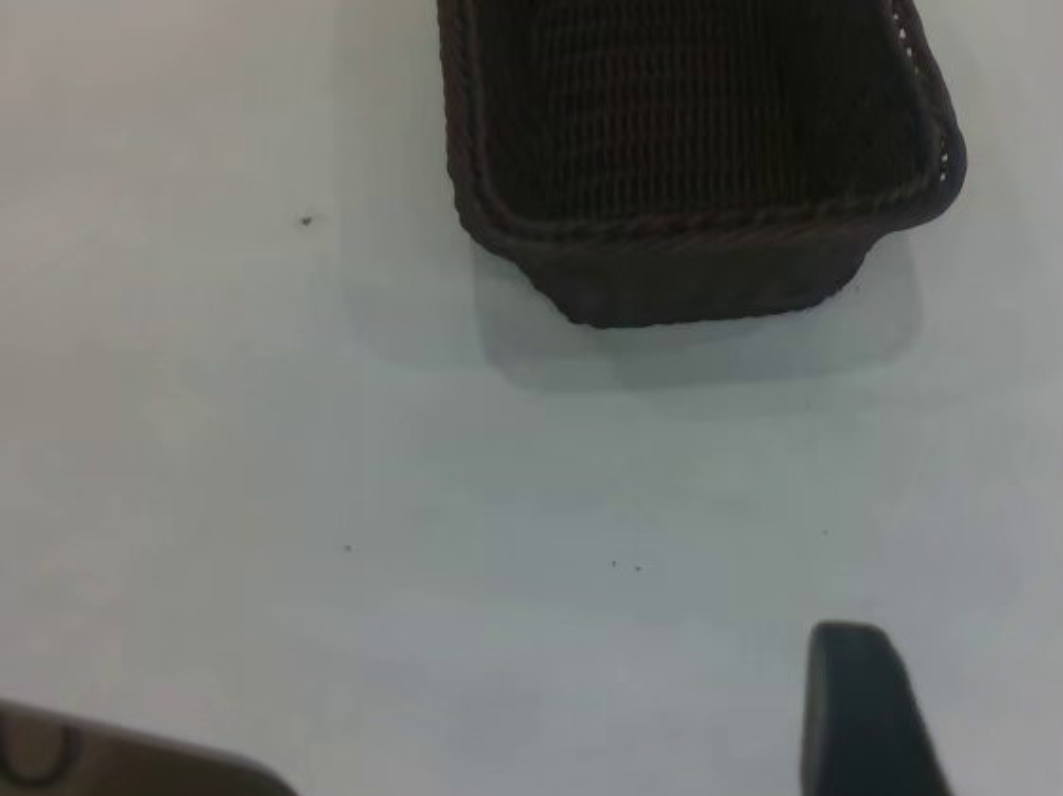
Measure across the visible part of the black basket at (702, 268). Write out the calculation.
True size ~ 19.6 cm
Edge pixels: (446, 141), (963, 141)
Apparent size = 963 - 446 = 517 px
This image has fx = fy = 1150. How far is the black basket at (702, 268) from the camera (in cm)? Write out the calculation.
Depth = focal length * true size / apparent size = 1150 * 19.6 / 517 = 43.6 cm
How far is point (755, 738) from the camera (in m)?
0.434
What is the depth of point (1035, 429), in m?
0.501
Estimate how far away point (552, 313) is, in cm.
53.0
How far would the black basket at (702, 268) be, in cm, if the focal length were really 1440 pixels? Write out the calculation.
Depth = focal length * true size / apparent size = 1440 * 19.6 / 517 = 54.6 cm
